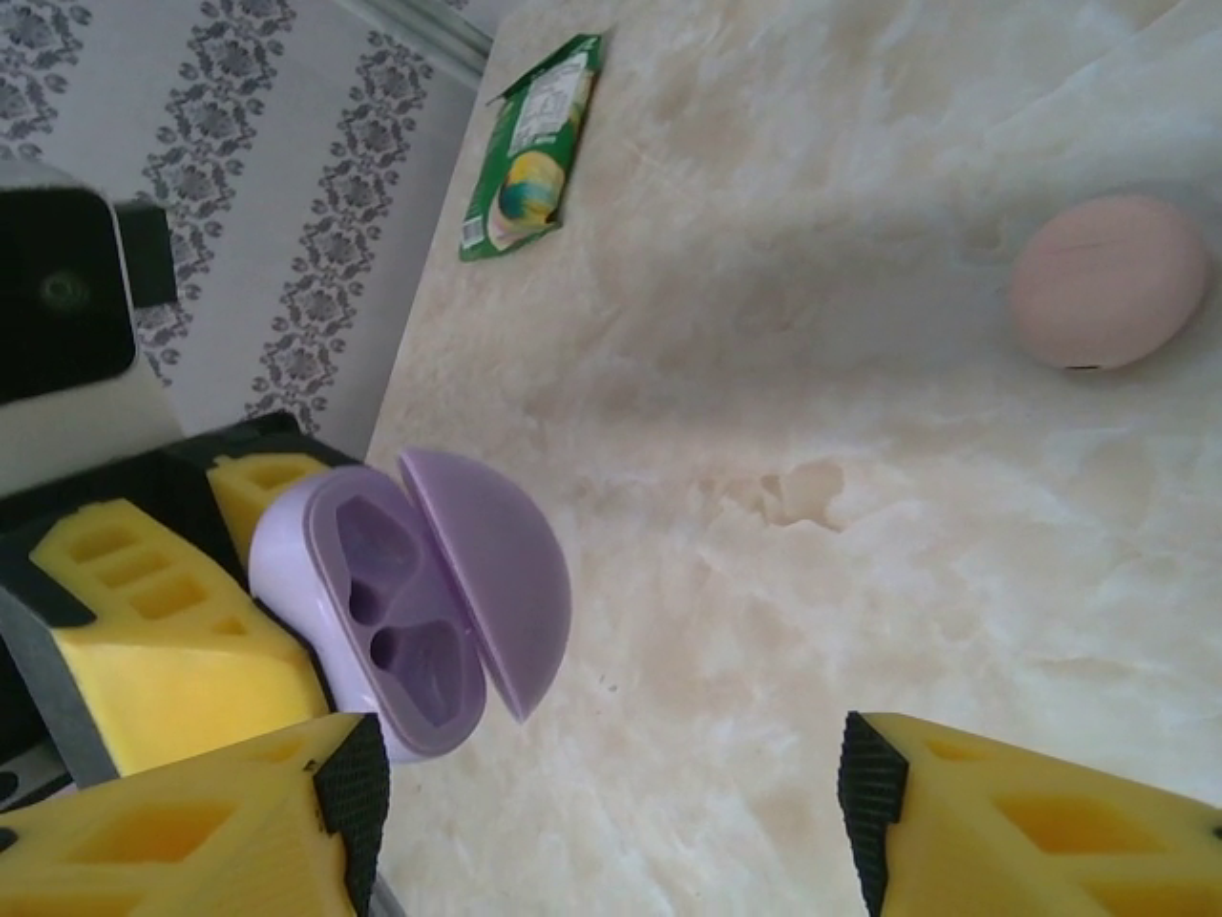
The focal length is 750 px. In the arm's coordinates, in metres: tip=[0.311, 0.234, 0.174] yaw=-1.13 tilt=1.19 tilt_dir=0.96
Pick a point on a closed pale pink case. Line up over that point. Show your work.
Closed pale pink case: pixel (1108, 281)
Spot straight below the gripper: (1127, 800)
Offset right in the picture ≈ 0.041 m, ignoring height (the point only appears left of the landing spot because of the viewpoint)
Offset up in the picture ≈ 0.124 m
Picture right, in the arm's axes = (cos(yaw), sin(yaw)) = (cos(-1.13), sin(-1.13)) = (0.427, -0.904)
Picture up, in the arm's axes = (-sin(yaw), cos(yaw)) = (0.904, 0.427)
Move = offset right * picture right + offset up * picture up = 0.041 * (0.427, -0.904) + 0.124 * (0.904, 0.427) = (0.130, 0.016) m
Target = tip + move = (0.311, 0.234) + (0.130, 0.016) = (0.441, 0.250) m
Distance to move = sqrt(0.130^2 + 0.016^2) = 0.131 m
Lined up before the move (within 0.02 m)? 0.131 >= 0.02, so no
